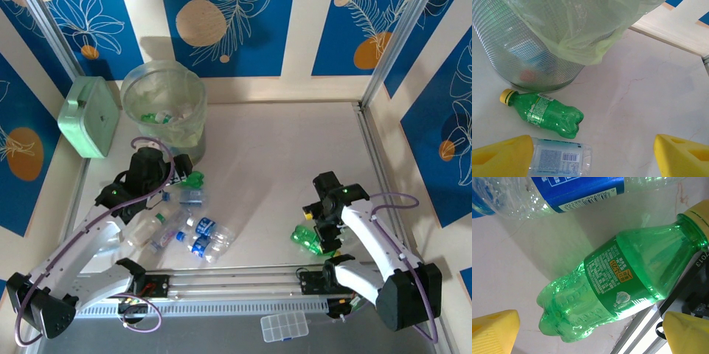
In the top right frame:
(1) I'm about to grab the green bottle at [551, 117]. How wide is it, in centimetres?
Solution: Somewhere near 5.7 centimetres.
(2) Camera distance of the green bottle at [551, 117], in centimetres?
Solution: Estimated at 26.0 centimetres.
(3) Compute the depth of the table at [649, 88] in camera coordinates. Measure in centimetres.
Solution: 48.4 centimetres from the camera.
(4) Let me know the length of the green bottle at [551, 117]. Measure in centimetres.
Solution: It comes to about 15.7 centimetres.
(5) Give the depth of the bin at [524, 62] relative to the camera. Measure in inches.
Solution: 8.4 inches, roughly.
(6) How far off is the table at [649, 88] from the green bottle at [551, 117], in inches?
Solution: It comes to 13.9 inches.
